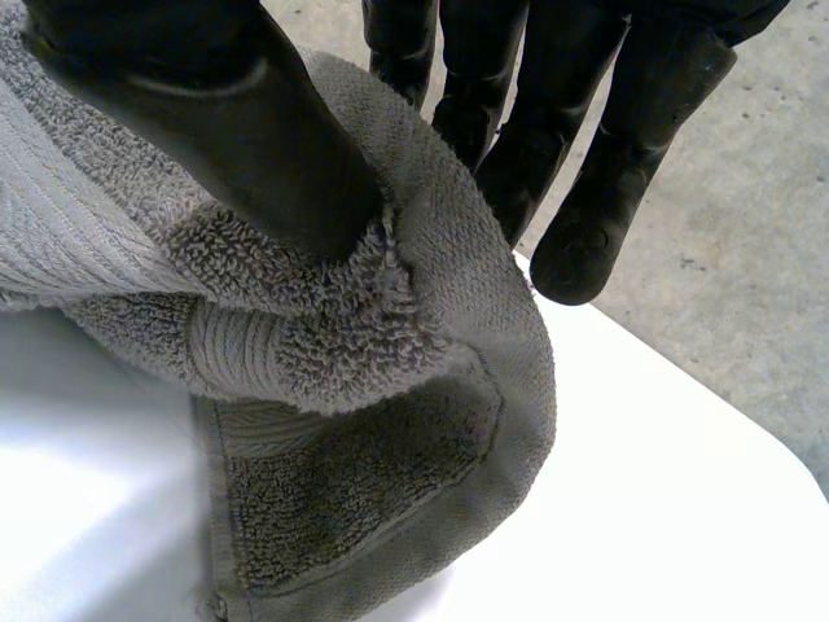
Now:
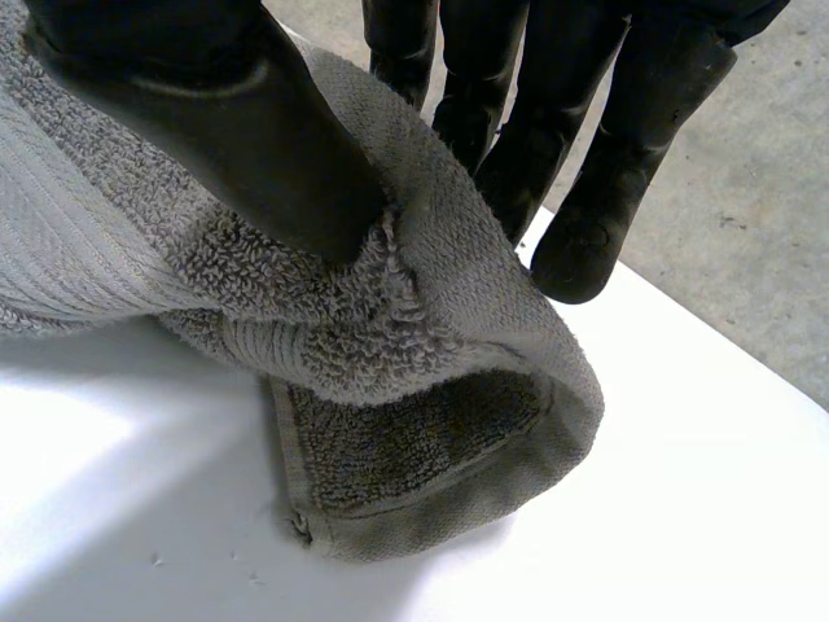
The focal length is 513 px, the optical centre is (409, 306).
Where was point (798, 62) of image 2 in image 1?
[746, 115]
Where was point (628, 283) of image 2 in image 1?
[595, 322]
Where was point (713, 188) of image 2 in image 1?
[672, 231]
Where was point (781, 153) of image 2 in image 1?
[735, 199]
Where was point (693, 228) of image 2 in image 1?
[655, 269]
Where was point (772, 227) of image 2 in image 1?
[730, 269]
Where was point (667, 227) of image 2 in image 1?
[631, 268]
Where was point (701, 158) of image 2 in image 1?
[660, 202]
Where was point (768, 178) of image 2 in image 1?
[724, 222]
